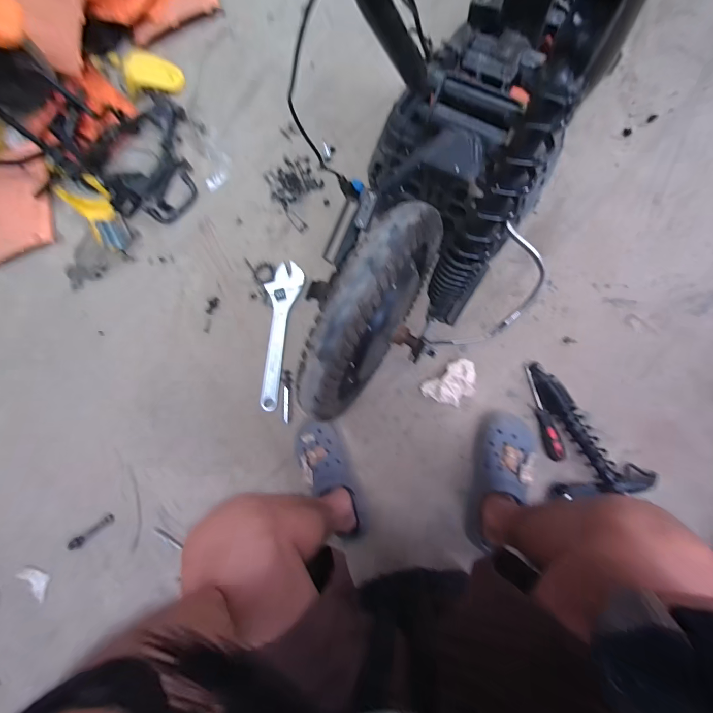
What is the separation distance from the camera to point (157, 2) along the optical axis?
3.060 ft

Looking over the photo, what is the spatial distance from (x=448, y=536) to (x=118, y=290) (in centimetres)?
100.3

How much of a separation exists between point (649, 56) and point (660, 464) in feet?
2.855

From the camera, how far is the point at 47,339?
0.895 m

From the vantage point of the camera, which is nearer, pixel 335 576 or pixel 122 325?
pixel 335 576

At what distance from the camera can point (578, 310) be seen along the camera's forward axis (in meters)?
0.694

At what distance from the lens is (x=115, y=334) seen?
859 mm

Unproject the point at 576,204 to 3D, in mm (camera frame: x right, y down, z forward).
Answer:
(475, -327, 714)

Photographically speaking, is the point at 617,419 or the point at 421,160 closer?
the point at 421,160

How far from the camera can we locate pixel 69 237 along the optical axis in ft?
3.014

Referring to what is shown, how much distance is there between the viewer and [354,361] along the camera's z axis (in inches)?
19.58

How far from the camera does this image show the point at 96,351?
85.9 centimetres

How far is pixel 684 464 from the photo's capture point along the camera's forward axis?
0.627 metres

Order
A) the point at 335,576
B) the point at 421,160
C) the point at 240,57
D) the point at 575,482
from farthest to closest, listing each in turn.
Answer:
the point at 240,57, the point at 575,482, the point at 421,160, the point at 335,576

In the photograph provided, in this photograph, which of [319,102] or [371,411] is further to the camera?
[319,102]

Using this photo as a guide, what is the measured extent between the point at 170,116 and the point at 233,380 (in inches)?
28.94

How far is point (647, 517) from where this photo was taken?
0.942 ft

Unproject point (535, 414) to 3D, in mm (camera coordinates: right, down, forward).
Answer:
(367, 119, 678)

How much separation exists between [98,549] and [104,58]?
1.322 m

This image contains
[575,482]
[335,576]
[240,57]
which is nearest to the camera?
[335,576]

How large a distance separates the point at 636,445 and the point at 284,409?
0.732 metres

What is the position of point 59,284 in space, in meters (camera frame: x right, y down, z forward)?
(-0.822, -0.200, 0.915)

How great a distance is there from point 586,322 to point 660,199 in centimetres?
30.2
